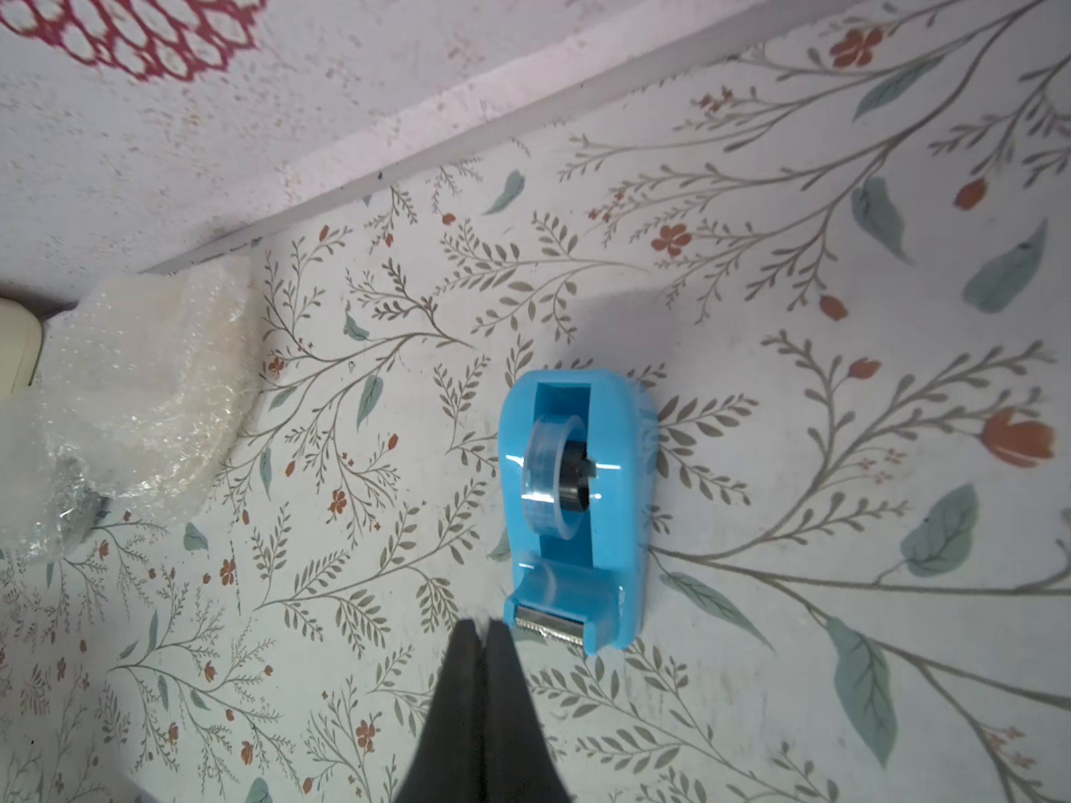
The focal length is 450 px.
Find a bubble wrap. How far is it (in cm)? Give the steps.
Position in the image: (118, 436)
Edges: (43, 346), (216, 472)
Span in the image = √((216 − 43)² + (472 − 346)²) = 214 px
Actual span ≈ 13.7 cm
Distance = focal length × actual span / span in the image = 450 × 13.7 / 214 = 28.8 cm
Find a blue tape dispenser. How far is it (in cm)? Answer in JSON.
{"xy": [578, 419], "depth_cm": 16.9}
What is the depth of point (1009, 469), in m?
0.140
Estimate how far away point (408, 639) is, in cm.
23.2
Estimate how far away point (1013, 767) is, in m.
0.131
